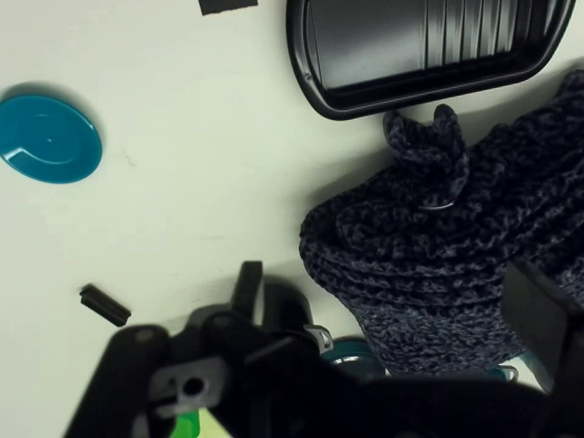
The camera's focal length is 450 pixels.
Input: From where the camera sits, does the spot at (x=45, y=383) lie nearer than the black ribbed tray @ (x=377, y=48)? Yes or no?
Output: No
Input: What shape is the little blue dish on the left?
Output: Round
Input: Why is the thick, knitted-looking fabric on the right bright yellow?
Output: It isn't yellow; the fabric is a dark, mottled blue-black.
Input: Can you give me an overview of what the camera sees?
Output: A pale surface holds several items, including a small dish, a tray and a bulky piece of dark, textured fabric. Dark gripper parts cover much of the bottom of the view, with some partly hidden objects behind them.
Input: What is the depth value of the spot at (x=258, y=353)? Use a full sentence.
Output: In camera coordinates, the spot at (x=258, y=353) has a depth of 96 mm.
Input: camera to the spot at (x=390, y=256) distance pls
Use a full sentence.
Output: The estimated depth of the spot at (x=390, y=256) from the camera is 419 mm.
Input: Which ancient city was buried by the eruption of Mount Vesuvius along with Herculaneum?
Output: Pompeii was buried by the eruption in 79 AD.
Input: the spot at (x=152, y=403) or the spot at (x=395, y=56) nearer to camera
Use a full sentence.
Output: Looking at the spot at (x=152, y=403) and the spot at (x=395, y=56), what sits nearer the lens is the spot at (x=152, y=403).
